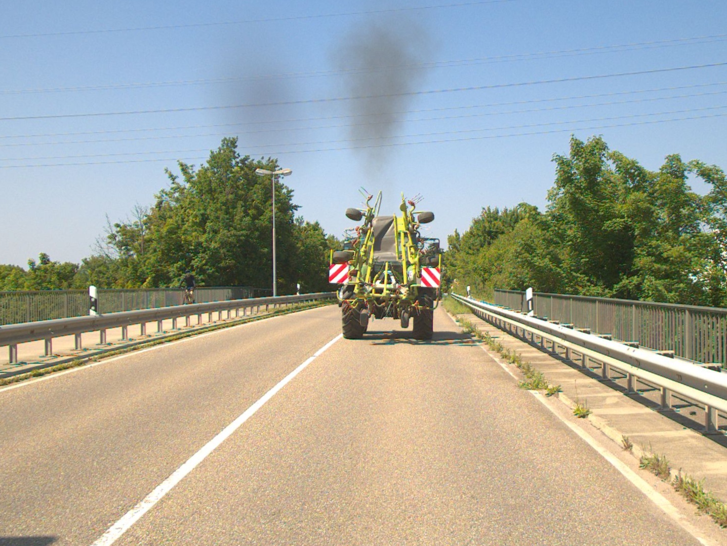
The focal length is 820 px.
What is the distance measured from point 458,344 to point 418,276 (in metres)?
1.81

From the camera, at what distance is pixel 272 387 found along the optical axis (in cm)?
1185

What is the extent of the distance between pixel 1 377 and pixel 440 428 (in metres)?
7.43

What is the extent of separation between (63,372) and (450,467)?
28.3 feet

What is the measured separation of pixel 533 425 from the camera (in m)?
8.60

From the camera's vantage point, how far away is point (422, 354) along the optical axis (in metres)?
16.6

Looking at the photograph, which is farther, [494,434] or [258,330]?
[258,330]

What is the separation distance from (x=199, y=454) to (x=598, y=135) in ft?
72.1

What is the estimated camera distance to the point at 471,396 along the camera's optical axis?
10821mm

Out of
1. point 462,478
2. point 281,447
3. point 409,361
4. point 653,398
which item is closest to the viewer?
point 462,478

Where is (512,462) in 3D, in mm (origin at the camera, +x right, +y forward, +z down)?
(1293, 7024, 1562)

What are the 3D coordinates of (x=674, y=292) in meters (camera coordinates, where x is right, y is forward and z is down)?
(8.12, 20.95, 0.49)

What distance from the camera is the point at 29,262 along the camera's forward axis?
5614cm

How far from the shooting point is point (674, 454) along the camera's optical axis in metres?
6.82

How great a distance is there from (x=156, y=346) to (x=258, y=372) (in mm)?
5443

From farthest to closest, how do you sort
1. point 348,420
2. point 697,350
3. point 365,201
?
point 365,201 → point 697,350 → point 348,420

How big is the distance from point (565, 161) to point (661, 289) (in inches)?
271

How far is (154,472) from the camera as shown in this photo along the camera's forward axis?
6.77 meters

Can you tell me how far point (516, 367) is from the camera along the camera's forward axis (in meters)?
14.1

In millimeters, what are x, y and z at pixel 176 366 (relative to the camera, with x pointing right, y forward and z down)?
(-3259, 14472, 1555)

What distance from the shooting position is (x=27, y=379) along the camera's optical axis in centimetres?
1225

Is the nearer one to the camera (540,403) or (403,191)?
(540,403)
